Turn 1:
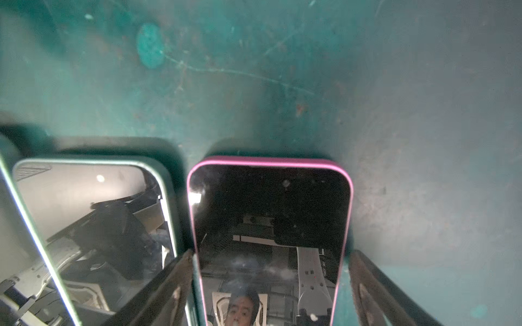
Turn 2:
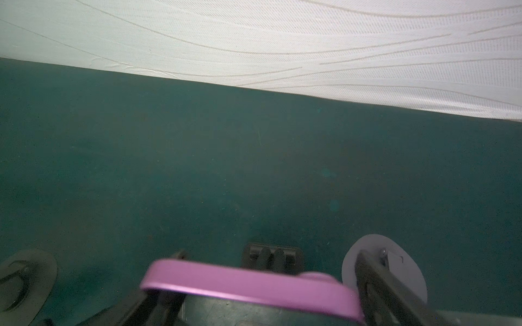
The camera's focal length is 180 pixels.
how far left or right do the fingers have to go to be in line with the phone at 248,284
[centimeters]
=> left by 0.6
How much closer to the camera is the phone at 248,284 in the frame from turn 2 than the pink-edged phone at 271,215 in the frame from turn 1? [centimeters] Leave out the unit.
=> 3.3
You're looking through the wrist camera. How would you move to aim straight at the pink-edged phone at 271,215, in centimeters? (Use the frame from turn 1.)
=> right by 0.2, up by 2.7
